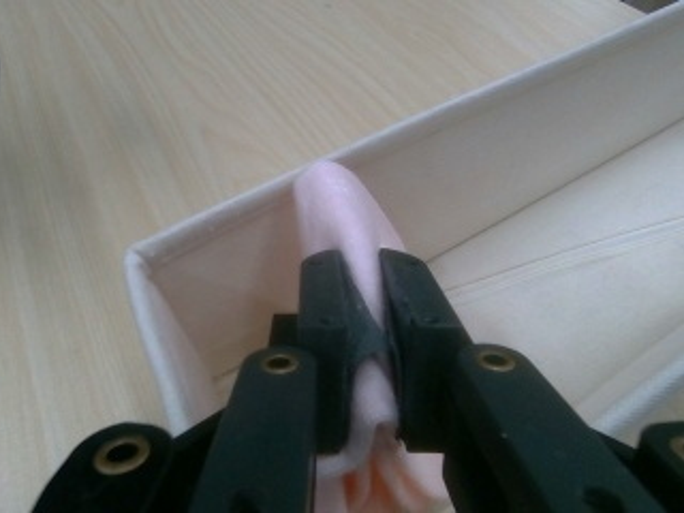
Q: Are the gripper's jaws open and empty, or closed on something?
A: The gripper is closed on a piece of pink cloth.
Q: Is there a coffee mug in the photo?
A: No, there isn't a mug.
Q: Calculate the distance from the pink cloth at (340, 221) to the white tray at (550, 129). Roughly is fine.
A: ~15 centimeters
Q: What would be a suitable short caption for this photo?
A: Black gripper holding pink cloth at a white box
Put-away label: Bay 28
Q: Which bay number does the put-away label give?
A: The label gives bay 28.
